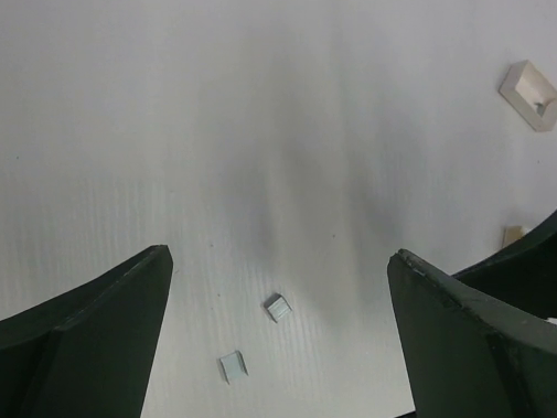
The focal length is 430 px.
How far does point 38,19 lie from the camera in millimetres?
217

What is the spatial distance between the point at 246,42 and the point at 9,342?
228mm

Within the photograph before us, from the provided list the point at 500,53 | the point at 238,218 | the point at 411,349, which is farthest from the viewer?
the point at 500,53

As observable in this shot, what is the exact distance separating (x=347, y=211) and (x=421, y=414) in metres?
0.180

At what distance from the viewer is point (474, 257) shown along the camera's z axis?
0.329 m

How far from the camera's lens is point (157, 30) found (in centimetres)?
24.0

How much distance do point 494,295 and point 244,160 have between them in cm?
16.2

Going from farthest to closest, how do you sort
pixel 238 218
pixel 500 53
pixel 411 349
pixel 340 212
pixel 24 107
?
pixel 500 53, pixel 340 212, pixel 238 218, pixel 24 107, pixel 411 349

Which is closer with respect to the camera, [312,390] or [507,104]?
[312,390]

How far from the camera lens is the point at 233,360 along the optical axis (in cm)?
25.7

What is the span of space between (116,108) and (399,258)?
17.3cm

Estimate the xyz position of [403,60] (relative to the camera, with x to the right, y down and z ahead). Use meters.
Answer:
(0.088, -0.105, 0.303)

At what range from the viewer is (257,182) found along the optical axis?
0.262m

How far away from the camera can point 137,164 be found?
0.236m

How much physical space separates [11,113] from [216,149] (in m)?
0.107

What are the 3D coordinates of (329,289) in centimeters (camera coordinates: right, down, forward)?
(3.3, 5.2, 28.1)

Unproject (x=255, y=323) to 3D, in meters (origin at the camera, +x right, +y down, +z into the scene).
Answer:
(-0.014, 0.070, 0.262)

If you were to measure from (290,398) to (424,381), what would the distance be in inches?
7.02

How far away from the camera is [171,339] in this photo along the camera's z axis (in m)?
0.243

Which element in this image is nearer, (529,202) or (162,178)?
(162,178)

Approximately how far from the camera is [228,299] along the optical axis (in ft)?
0.840

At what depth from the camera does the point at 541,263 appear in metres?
0.213

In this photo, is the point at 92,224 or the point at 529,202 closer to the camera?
the point at 92,224
